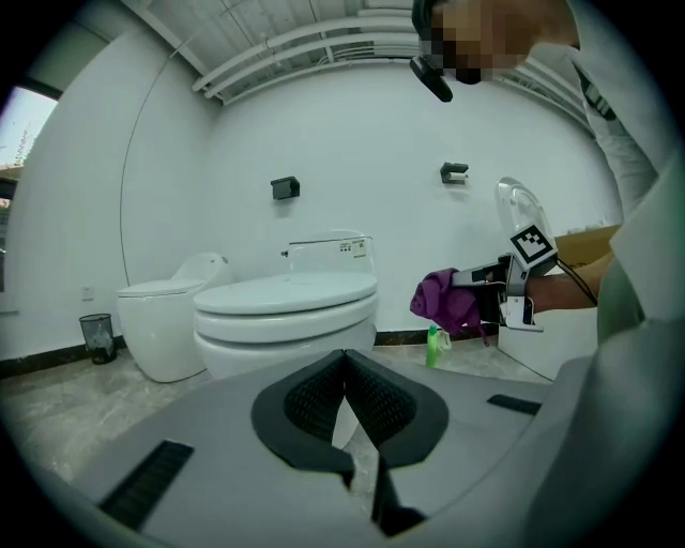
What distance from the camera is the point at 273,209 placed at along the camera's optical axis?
1083 mm

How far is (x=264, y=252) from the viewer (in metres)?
1.092

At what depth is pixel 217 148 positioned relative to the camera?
119.9cm

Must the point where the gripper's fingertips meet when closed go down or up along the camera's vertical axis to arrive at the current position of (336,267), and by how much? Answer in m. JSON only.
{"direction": "up", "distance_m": 0.070}

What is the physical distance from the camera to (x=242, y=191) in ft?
3.707

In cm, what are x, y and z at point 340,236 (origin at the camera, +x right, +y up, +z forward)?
(-0.8, 15.2, 69.1)

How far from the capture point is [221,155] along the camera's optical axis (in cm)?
118.6

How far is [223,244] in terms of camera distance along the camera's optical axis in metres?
1.155

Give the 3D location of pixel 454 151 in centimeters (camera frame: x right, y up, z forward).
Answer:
(81.4, 87.5, 88.2)

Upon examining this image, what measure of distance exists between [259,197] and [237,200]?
0.235 m

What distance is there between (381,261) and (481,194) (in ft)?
2.868

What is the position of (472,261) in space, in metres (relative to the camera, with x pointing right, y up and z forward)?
(0.836, 0.060, 0.881)

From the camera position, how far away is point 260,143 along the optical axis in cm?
111.3

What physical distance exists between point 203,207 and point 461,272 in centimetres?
190.5

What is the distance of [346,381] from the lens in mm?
101

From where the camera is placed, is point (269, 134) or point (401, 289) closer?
point (401, 289)

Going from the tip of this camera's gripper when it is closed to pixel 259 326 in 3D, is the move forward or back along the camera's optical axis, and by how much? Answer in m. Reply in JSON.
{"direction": "forward", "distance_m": 0.029}

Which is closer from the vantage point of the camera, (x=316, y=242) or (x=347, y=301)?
(x=347, y=301)

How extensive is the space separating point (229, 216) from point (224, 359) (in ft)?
4.602

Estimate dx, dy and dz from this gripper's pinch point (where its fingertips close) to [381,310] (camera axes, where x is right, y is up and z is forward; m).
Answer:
(0.233, -0.195, 0.864)

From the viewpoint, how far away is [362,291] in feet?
0.750

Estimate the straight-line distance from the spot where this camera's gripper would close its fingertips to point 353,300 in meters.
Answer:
0.106

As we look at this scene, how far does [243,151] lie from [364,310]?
174.3 cm

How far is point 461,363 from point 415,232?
2.538ft

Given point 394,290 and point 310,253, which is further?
point 394,290

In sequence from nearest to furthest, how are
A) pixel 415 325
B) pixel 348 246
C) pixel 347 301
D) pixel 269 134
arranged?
pixel 347 301 → pixel 348 246 → pixel 415 325 → pixel 269 134

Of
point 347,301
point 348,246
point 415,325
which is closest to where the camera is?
point 347,301
